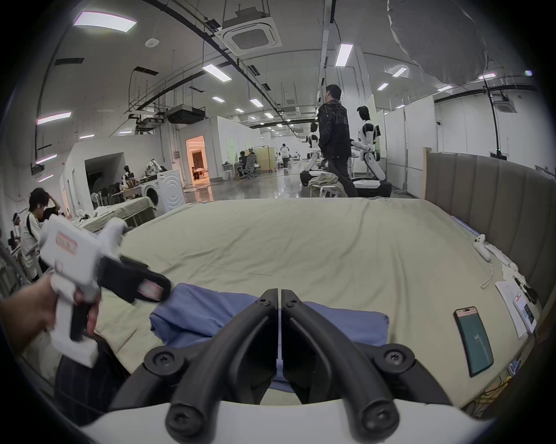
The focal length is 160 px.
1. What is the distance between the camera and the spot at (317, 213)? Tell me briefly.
I'd estimate 793 mm.
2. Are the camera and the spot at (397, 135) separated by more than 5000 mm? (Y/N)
N
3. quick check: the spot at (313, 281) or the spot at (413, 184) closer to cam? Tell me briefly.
Should be the spot at (313, 281).
